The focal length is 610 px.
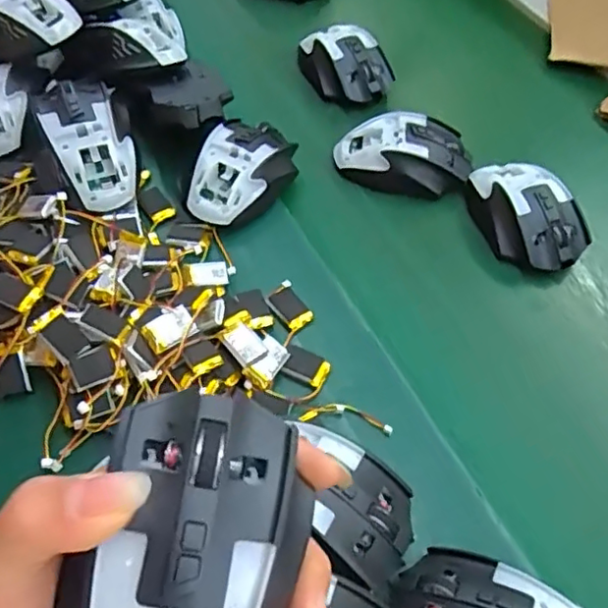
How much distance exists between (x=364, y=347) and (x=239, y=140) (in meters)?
0.200

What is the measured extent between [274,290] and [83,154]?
177 mm

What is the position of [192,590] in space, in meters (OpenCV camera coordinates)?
(-0.032, 0.083, 0.175)

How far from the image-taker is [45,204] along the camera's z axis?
44.2 centimetres

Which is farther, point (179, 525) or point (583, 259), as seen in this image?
point (583, 259)

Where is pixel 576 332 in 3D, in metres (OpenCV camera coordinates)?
(0.207, 0.022, 0.467)

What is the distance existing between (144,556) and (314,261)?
31.1 centimetres

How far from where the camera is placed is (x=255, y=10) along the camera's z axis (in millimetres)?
720

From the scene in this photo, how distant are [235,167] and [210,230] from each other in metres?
0.053

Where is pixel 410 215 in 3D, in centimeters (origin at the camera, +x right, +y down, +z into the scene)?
(9.2, -7.7, 53.3)

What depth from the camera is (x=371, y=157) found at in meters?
0.529

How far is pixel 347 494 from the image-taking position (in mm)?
317

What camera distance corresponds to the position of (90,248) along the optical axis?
44.2 centimetres

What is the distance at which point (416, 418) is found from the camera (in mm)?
394

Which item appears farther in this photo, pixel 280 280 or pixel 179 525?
pixel 280 280

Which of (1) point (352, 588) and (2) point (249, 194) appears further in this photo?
(2) point (249, 194)

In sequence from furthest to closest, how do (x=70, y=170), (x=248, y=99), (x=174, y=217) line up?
(x=248, y=99)
(x=174, y=217)
(x=70, y=170)

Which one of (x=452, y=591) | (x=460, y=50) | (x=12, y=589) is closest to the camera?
(x=12, y=589)

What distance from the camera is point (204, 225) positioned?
1.583ft

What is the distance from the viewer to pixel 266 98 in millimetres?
632

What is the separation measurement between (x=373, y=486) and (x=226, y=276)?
0.195 meters

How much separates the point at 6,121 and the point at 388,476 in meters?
0.418

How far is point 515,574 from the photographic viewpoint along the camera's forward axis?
30.7cm
